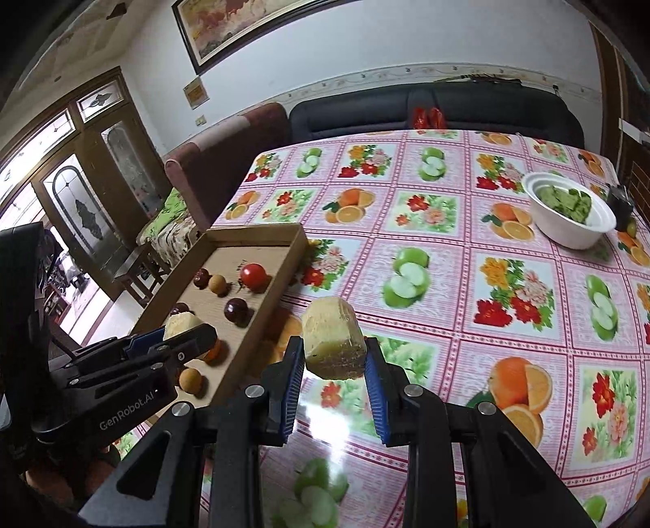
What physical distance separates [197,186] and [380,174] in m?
1.17

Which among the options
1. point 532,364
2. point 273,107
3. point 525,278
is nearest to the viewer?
point 532,364

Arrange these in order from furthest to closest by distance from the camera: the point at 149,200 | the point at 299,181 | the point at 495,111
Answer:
1. the point at 149,200
2. the point at 495,111
3. the point at 299,181

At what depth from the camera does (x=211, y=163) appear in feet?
3.90

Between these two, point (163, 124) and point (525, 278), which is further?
point (163, 124)

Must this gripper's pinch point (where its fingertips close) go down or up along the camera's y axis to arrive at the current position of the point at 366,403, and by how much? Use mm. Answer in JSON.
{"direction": "down", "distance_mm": 65}

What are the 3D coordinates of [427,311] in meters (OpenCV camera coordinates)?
(0.092, 0.031, 0.229)

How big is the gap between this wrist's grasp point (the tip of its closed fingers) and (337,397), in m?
0.09

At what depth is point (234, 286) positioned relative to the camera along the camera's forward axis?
325mm

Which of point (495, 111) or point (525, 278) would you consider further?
point (495, 111)

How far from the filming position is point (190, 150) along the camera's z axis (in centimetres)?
105.9

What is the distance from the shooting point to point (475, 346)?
189 millimetres

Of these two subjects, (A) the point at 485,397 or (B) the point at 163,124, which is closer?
(A) the point at 485,397

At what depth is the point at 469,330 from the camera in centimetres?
20.1

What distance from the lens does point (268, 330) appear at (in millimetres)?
265

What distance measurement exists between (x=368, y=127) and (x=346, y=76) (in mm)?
475

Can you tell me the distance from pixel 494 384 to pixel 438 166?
0.35 meters

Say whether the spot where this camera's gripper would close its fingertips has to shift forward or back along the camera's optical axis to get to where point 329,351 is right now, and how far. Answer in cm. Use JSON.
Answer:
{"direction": "back", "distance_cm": 2.3}

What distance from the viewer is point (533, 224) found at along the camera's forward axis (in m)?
0.26

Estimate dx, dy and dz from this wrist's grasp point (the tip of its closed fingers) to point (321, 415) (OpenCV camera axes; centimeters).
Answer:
(-1.0, 7.8, 5.9)

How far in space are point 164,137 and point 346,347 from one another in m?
3.49

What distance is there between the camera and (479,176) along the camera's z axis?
0.33 m

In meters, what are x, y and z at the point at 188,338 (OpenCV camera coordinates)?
(-0.093, 0.038, 0.140)

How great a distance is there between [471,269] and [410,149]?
0.28 meters

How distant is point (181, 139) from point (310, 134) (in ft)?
6.27

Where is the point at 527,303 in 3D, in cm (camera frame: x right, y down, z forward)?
(19.7, 2.4, 19.5)

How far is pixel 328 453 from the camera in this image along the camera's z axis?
163mm
